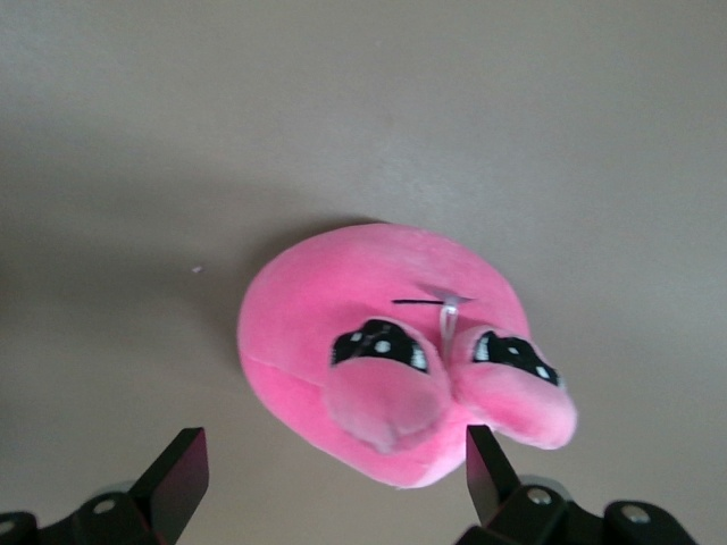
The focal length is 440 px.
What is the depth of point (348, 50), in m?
0.300
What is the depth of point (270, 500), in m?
0.365
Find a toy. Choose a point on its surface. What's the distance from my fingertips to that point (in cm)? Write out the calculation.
Where the fingertips would meet: pixel (337, 434), depth ~ 16.4 cm
Toy: pixel (384, 340), depth ~ 20.1 cm
Ahead = object depth - fingertip depth = 20.1 - 16.4 = 3.7 cm
Right of the fingertips ~ 1.9 cm
Down from the fingertips ~ -3.0 cm
Distance = sqrt(ahead**2 + right**2 + down**2) = sqrt(3.7**2 + 1.9**2 + (-3.0)**2) = 5.1 cm
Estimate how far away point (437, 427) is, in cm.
18.3
